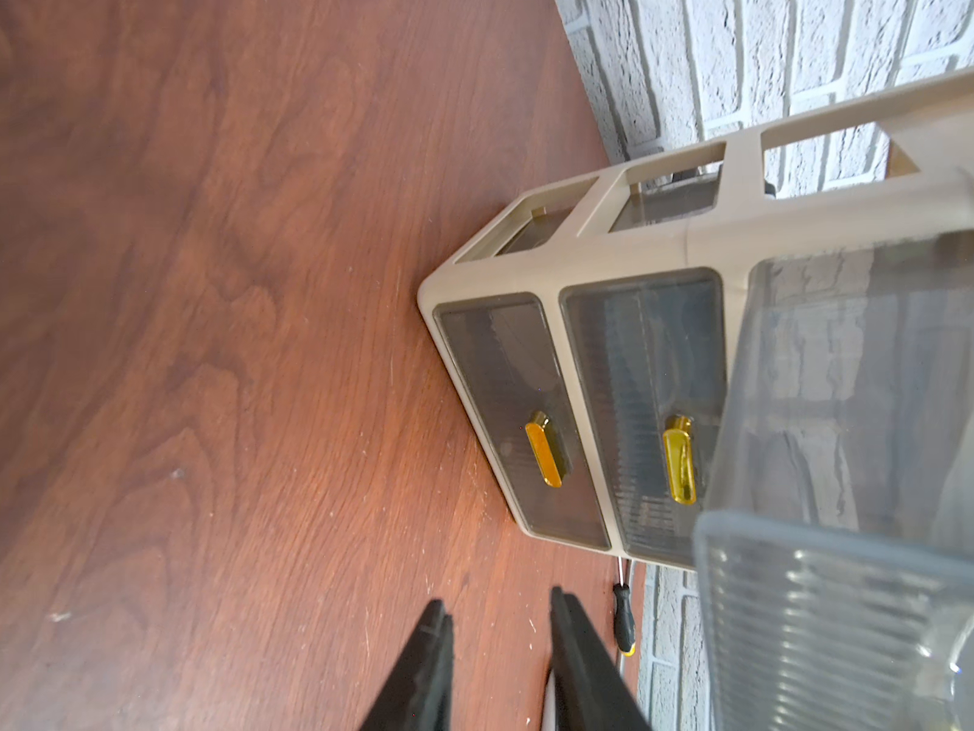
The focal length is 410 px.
> In the wrist camera, up or down from the end effector centerline, how far is the top drawer at (x=497, y=331)? I need it in m. Return JSON. Count up as positive.
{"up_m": 0.011}
> Which way must you shift to be aligned with the gold handle at (x=679, y=448): left or right? Return JSON.
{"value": "right"}
> The top drawer at (x=497, y=331), left or right of the fingertips, and how much? I need it in m. Return JSON. Use signs: + is right.
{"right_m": -0.005}
